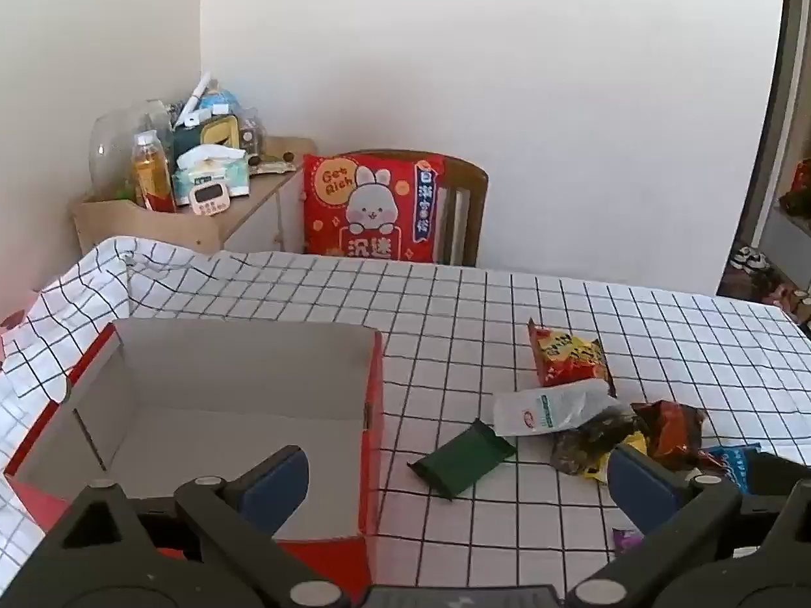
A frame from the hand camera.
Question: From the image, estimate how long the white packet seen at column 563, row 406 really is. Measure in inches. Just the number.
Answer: 4.6

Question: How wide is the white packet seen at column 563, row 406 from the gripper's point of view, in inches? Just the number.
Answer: 1.7

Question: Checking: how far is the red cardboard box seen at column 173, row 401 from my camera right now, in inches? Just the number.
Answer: 17.4

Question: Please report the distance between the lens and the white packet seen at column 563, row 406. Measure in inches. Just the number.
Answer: 17.5

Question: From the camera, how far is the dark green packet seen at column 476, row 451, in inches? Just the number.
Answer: 17.3

